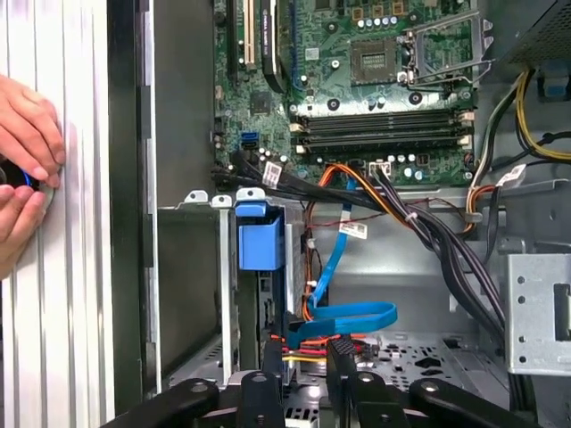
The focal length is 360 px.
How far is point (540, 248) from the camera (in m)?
0.209
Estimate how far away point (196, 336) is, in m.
0.303
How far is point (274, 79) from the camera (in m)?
0.292
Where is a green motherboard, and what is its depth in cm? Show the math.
Location: (343, 107)
Edge pixels: (215, 93), (475, 93)
Size in pixels = 475 − 215 = 260 px
Actual size ≈ 24.5 cm
Depth = focal length × actual size ÷ size in pixels = 360 × 24.5 ÷ 260 = 33.9 cm
